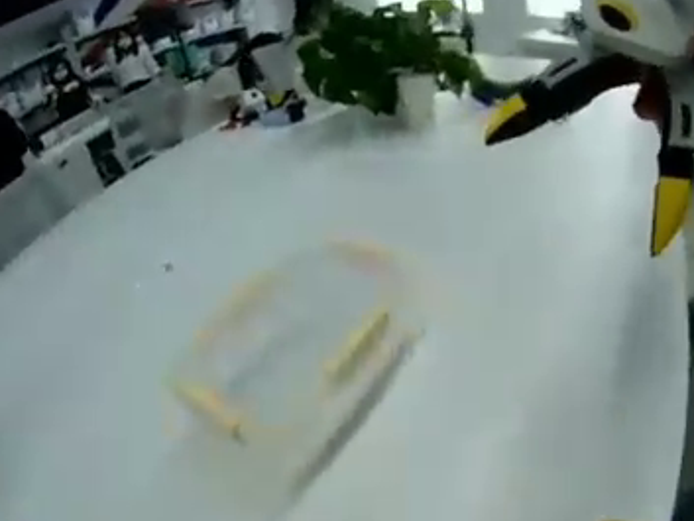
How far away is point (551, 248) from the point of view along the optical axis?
423 mm

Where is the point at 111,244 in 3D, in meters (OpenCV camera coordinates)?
(-0.403, -0.044, 0.639)

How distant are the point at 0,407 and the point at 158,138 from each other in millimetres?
2606

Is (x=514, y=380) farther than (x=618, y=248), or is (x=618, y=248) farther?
(x=618, y=248)

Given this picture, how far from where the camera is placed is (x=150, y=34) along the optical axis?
3202 millimetres

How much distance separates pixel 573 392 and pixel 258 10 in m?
5.99

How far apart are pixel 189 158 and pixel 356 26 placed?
498 millimetres

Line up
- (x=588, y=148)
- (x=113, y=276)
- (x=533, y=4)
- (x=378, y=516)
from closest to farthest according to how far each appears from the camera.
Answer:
(x=378, y=516)
(x=113, y=276)
(x=588, y=148)
(x=533, y=4)

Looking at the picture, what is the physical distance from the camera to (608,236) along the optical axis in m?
0.43

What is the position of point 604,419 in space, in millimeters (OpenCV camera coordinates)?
(190, 108, 247)

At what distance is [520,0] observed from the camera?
167.58 inches

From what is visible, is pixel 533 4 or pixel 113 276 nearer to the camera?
pixel 113 276

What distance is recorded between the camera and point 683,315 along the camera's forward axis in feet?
1.02

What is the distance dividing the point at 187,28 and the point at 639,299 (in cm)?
426.9

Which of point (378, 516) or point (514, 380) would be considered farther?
point (514, 380)

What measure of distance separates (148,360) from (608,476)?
16.44 inches

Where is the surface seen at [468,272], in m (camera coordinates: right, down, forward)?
(0.122, 0.009, 0.410)

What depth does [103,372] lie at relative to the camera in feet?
1.24

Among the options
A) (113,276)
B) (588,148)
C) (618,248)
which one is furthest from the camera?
(588,148)

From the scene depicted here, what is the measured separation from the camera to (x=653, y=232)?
0.643 feet

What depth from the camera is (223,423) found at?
0.22 metres

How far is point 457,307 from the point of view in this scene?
370 millimetres

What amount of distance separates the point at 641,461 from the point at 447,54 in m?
0.77
